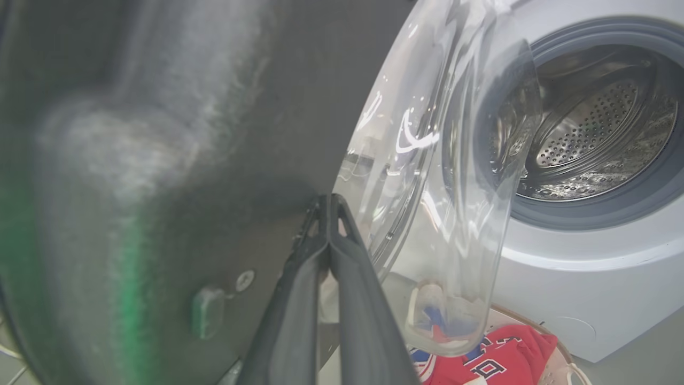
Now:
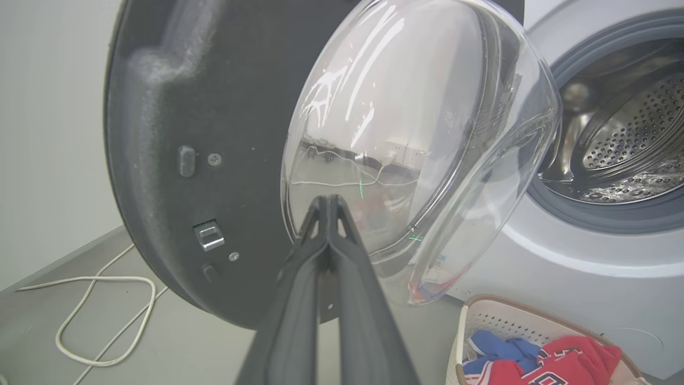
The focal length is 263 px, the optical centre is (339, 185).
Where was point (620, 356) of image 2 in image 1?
[555, 344]
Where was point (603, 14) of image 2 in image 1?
[555, 15]
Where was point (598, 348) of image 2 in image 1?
[536, 336]
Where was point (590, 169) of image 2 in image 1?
[543, 167]
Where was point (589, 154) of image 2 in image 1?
[542, 152]
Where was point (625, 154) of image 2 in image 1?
[575, 153]
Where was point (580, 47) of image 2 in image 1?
[532, 47]
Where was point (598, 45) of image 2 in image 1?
[548, 46]
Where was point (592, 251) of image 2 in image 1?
[536, 245]
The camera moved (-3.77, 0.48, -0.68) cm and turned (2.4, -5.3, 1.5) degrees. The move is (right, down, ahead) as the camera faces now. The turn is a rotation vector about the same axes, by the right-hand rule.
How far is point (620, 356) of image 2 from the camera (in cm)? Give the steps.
Same point in image 1: (555, 344)
Lens distortion: too large to triangulate
Estimated depth ≈ 41.6 cm
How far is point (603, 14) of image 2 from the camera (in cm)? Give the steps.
Same point in image 1: (555, 15)
Lens distortion: too large to triangulate
Estimated depth ≈ 33.5 cm
